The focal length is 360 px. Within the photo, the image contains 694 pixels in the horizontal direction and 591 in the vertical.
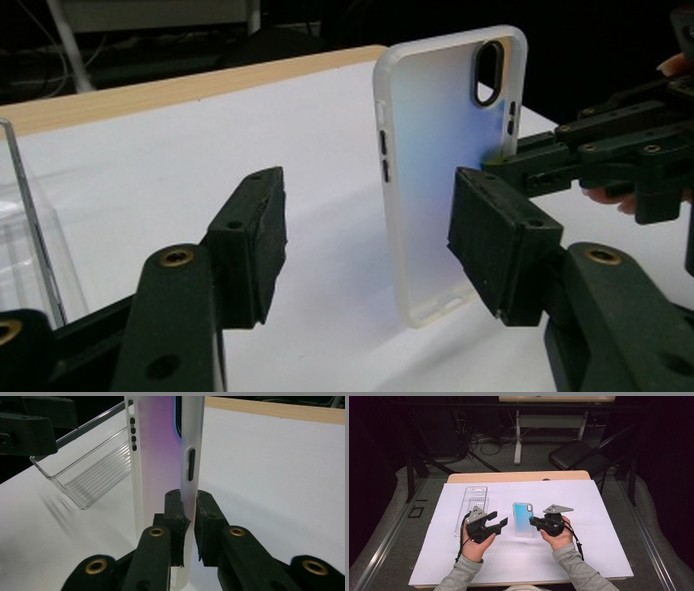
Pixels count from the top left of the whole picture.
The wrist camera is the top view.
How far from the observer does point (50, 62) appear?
147.9cm

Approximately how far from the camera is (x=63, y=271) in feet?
0.73

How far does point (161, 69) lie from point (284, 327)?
1778mm

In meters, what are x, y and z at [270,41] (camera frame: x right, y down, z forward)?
(-0.218, -0.449, 1.028)

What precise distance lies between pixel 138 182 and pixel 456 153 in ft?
0.83

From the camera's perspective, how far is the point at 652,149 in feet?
0.49

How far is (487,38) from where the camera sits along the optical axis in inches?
5.87

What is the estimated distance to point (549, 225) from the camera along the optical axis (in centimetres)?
7.2

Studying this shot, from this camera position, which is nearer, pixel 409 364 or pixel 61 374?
pixel 61 374

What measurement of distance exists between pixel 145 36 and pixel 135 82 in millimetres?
452

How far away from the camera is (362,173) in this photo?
13.54 inches

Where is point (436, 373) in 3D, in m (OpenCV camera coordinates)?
(0.055, 0.109, 0.215)

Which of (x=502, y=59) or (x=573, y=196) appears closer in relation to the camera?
(x=502, y=59)

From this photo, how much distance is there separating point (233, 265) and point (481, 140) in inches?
5.63

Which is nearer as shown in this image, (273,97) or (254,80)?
(273,97)

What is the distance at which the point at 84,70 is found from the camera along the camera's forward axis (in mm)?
1338

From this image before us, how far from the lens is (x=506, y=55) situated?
0.514 feet
